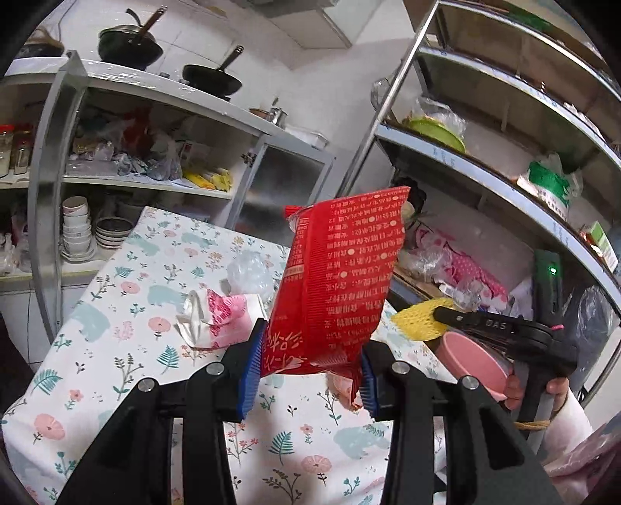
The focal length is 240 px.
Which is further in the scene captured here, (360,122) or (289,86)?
(289,86)

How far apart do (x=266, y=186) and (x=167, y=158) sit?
17.32 inches

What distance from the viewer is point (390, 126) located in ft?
1.985

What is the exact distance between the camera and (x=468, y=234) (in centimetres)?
80.6

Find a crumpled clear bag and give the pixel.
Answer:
(249, 273)

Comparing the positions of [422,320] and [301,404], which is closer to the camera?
[301,404]

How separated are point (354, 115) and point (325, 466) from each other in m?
1.343

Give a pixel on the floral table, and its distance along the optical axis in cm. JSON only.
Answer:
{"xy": [128, 295], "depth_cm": 19.1}

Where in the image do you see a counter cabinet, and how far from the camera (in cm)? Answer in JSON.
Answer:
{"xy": [163, 96], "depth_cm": 50.2}

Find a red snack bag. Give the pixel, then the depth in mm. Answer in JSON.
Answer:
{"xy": [333, 280], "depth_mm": 92}

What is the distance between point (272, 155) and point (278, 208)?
23.3 cm

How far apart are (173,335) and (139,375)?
0.191 feet

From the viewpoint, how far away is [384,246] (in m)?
0.090

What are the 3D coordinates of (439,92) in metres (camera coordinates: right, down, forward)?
(0.598, -0.783, 0.763)

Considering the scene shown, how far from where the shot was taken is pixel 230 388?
0.226 feet

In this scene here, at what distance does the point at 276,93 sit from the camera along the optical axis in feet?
4.330

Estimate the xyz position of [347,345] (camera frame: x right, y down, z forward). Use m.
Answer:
(0.015, 0.032, 0.090)

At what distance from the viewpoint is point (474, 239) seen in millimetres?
792

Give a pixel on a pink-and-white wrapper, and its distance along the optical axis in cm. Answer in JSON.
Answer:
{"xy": [217, 318], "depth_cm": 20.3}

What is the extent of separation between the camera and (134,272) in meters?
0.225

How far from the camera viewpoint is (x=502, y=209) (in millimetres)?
711

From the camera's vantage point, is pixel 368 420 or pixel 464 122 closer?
pixel 368 420
